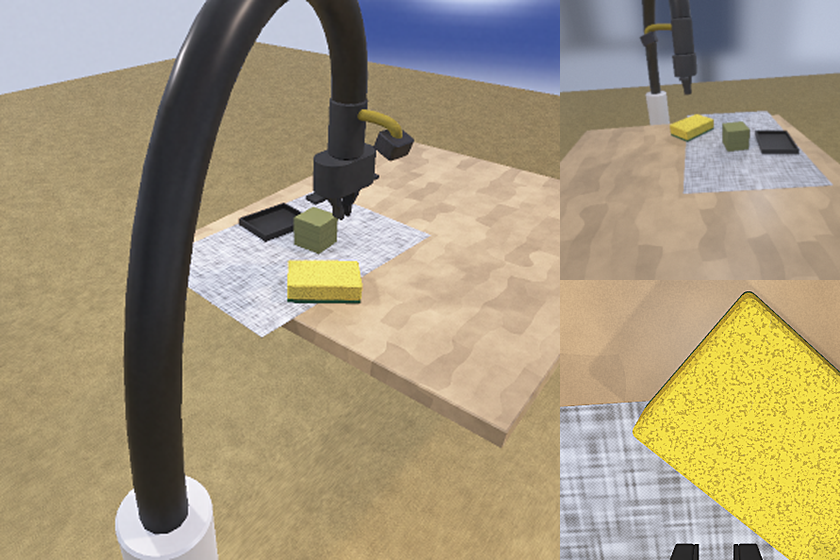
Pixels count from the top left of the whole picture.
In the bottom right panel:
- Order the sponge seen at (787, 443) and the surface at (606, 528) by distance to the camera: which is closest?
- The sponge seen at (787, 443)
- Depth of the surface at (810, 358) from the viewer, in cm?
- 20.7 cm
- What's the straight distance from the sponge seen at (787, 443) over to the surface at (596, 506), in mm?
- 104 mm
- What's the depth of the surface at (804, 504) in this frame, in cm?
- 22.6 cm
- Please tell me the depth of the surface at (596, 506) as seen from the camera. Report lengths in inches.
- 10.6 in
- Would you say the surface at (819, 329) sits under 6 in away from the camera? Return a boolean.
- False
